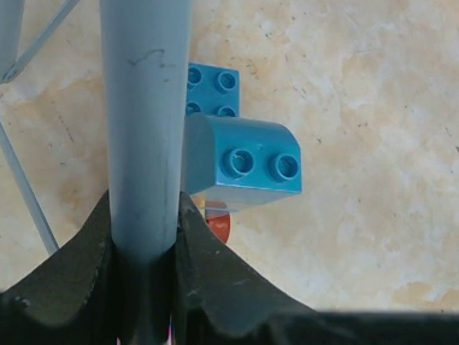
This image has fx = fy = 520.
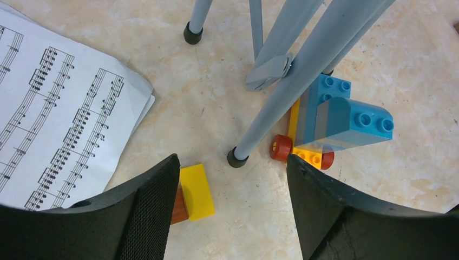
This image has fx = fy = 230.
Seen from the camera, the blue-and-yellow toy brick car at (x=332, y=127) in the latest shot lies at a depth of 170 millimetres.
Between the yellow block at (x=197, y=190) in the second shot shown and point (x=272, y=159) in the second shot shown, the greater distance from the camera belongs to point (x=272, y=159) in the second shot shown.
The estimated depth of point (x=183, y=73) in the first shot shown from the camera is 77 millimetres.
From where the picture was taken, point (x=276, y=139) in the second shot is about 239 millimetres away.
